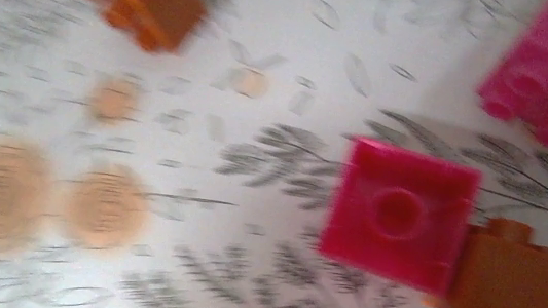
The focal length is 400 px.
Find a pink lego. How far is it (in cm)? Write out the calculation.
Location: (397, 227)
Edge pixels: (338, 193), (465, 235)
Size in the image = √((465 − 338)² + (235 − 193)²) = 134 px
Physical size ≈ 3.1 cm
Depth = focal length × physical size / size in the image = 400 × 3.1 / 134 = 9.3 cm
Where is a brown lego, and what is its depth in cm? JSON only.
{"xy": [513, 289], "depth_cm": 8.2}
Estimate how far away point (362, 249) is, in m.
0.10
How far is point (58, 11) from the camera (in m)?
0.15
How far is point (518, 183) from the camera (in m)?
0.11
